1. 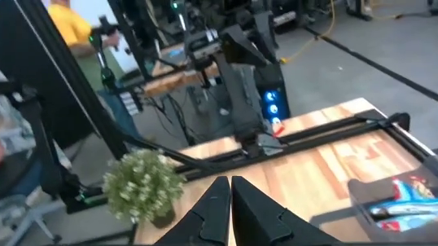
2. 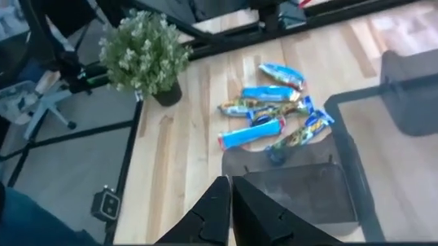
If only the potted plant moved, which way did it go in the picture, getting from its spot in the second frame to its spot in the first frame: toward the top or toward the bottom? toward the bottom
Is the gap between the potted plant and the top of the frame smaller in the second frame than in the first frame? yes
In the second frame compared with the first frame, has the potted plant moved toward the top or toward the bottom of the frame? toward the top
